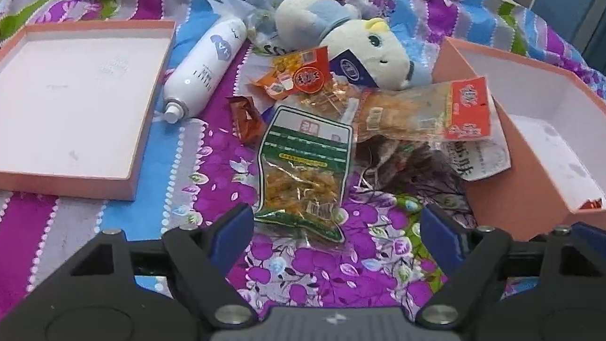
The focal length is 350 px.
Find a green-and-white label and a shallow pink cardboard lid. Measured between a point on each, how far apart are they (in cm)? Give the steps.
Green-and-white label: pixel (303, 172), depth ≈ 34.9 cm
Shallow pink cardboard lid: pixel (57, 96), depth ≈ 35.7 cm
Offset across the image ≈ 35.2 cm
Depth offset = 35.7 - 34.9 = 0.8 cm
Distance = √(offset across the image² + depth offset²) = √(35.2² + 0.8²) = 35.2 cm
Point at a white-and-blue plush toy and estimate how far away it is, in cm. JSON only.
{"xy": [362, 45], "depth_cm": 46.0}
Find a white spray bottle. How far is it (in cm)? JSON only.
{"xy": [207, 64], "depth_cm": 41.6}
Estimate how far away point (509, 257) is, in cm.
8.6
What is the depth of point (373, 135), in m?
0.38
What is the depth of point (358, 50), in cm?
45.7
